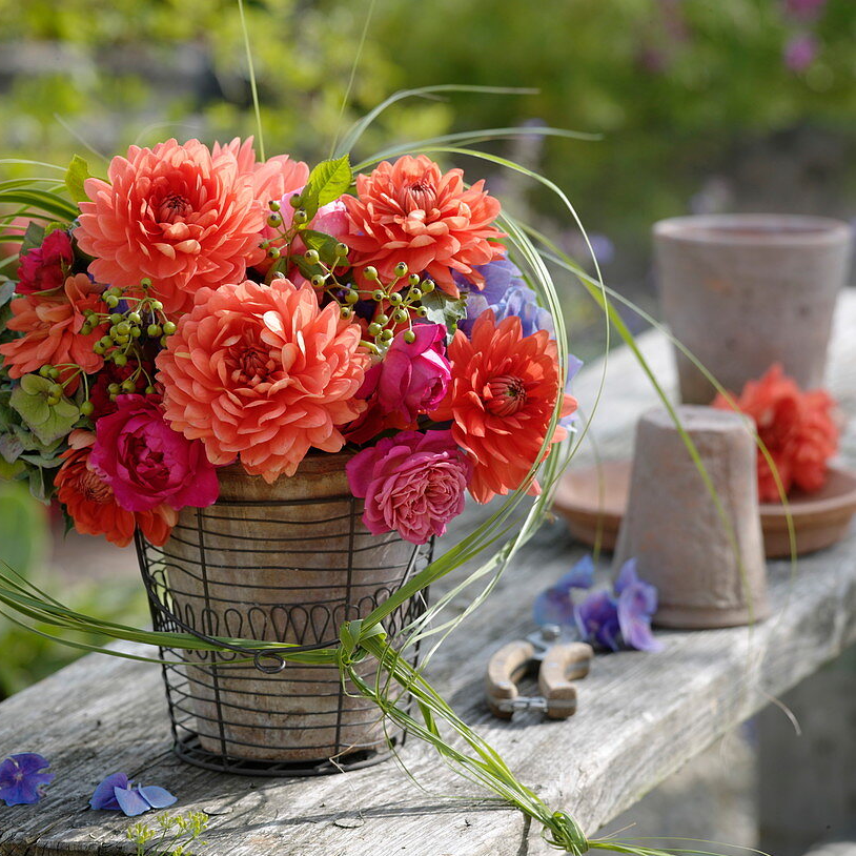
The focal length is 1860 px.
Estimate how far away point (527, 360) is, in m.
0.889
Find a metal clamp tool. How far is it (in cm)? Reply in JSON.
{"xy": [550, 674], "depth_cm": 105.4}
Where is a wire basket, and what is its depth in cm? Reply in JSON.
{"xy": [276, 600], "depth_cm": 93.3}
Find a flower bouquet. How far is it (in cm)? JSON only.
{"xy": [267, 407], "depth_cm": 84.6}
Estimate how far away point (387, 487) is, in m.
0.875
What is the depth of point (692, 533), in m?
1.154
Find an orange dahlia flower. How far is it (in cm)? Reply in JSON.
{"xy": [262, 374], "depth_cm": 84.8}
